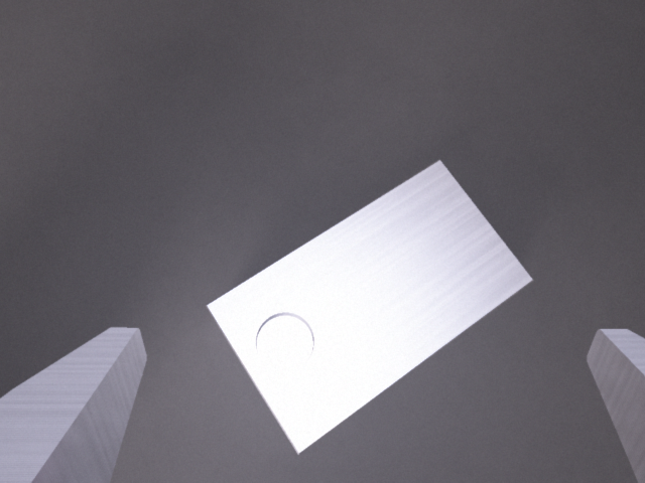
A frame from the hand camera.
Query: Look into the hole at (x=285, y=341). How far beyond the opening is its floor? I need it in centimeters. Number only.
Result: 0.9
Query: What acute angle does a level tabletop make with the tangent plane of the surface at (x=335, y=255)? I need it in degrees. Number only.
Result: 0
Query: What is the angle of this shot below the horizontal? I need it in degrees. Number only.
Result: 73
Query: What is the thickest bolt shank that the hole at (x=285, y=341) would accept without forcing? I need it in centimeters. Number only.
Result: 1.7
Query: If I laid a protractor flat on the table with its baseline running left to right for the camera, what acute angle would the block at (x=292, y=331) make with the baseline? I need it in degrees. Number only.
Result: 34
